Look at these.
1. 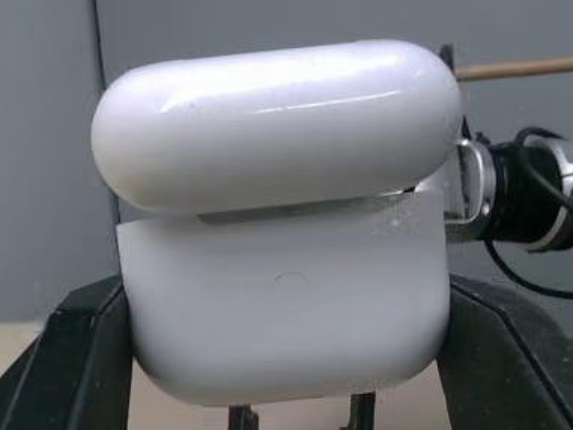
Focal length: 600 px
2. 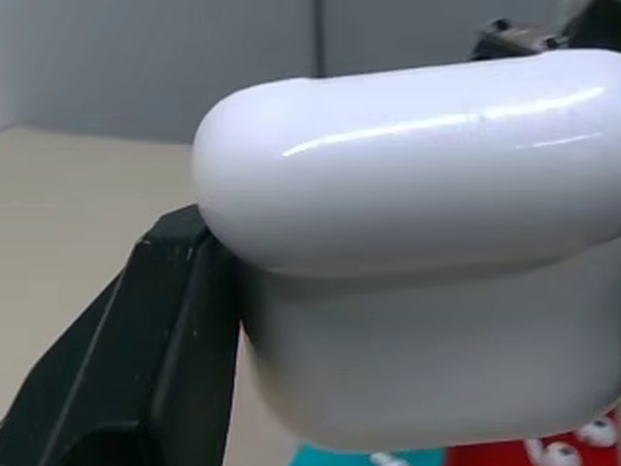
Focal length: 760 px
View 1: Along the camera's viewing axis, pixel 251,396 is 9 cm out.
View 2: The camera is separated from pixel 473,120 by 7 cm.
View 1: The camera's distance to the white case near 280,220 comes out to 9 cm.
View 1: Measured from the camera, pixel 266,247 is 9 cm away.
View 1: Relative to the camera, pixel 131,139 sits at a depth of 8 cm.
